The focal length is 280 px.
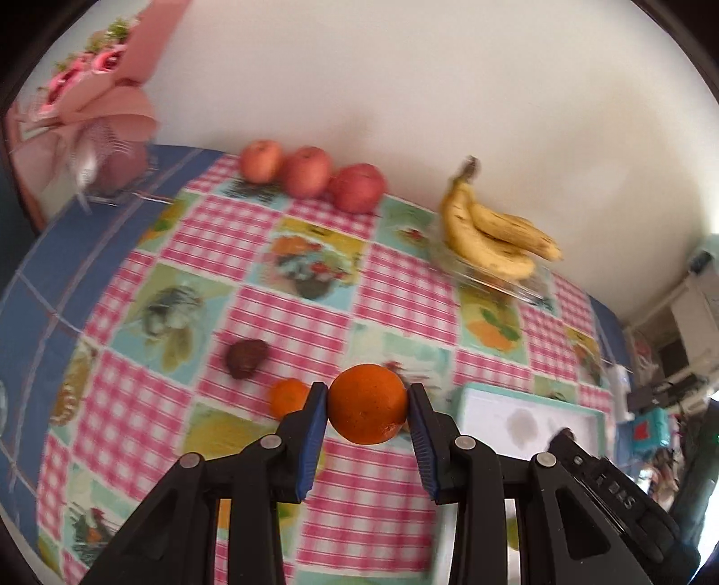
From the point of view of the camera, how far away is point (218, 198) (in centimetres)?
32.3

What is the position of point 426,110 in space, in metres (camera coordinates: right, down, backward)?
(0.090, -0.299, -0.311)

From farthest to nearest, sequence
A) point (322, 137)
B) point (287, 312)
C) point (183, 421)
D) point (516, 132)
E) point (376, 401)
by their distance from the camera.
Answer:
1. point (322, 137)
2. point (516, 132)
3. point (287, 312)
4. point (183, 421)
5. point (376, 401)

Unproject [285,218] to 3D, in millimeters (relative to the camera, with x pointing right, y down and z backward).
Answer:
(-104, -130, -337)

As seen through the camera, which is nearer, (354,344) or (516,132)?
(354,344)

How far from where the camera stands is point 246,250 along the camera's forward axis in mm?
293

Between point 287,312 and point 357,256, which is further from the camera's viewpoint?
point 357,256

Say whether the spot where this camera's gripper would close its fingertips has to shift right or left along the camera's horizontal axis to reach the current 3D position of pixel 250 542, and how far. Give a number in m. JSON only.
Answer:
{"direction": "left", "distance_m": 0.023}

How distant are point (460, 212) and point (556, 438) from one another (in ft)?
0.863

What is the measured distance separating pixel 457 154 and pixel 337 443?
42.1 centimetres

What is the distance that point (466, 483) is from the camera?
0.058 m

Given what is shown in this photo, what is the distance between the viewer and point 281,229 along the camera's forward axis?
12.73 inches

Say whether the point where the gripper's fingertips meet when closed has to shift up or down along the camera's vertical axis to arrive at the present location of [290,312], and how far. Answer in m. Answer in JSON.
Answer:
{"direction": "up", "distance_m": 0.040}

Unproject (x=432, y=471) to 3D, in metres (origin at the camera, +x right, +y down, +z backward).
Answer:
(0.019, 0.042, -0.066)

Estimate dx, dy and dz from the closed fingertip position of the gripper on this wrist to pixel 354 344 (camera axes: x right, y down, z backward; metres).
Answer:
(-0.010, -0.007, -0.147)

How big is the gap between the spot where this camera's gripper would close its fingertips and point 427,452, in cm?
5.9

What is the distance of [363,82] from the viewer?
0.950 feet

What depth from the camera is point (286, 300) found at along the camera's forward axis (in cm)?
28.0

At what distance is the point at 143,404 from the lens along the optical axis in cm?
18.5

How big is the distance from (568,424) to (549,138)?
0.430 meters

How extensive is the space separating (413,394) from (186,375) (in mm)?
215

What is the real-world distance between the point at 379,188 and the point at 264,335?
0.248m

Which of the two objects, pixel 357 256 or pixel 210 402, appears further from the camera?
pixel 357 256

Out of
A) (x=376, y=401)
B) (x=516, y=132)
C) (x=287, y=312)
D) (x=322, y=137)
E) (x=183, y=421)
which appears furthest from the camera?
(x=322, y=137)

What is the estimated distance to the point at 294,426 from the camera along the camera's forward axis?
0.263ft

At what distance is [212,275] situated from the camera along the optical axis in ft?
0.881

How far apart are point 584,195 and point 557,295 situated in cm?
20.1
